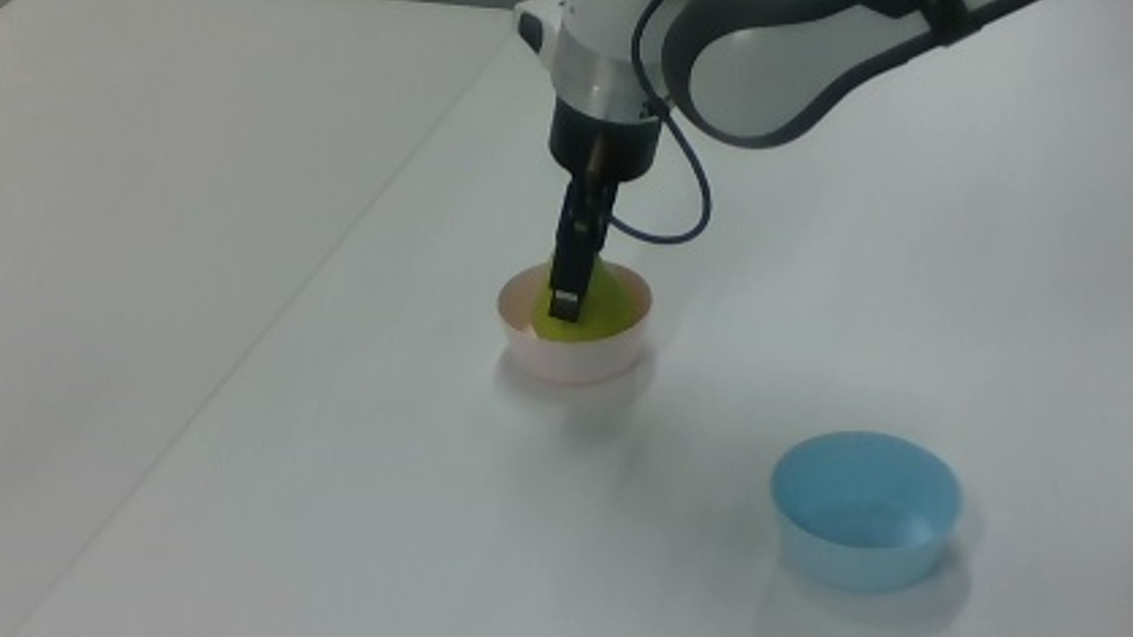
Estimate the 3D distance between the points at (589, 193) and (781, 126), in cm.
20.2
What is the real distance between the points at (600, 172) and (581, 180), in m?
0.015
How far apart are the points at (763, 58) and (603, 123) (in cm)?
20.7
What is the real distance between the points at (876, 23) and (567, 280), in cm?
31.2
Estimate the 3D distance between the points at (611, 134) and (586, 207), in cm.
5.9
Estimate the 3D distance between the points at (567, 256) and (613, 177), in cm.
6.1
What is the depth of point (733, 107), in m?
0.932
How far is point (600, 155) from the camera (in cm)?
109.4
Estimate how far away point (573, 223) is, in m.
1.103
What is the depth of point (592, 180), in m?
1.108
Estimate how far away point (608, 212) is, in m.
1.141
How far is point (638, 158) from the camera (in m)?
1.102
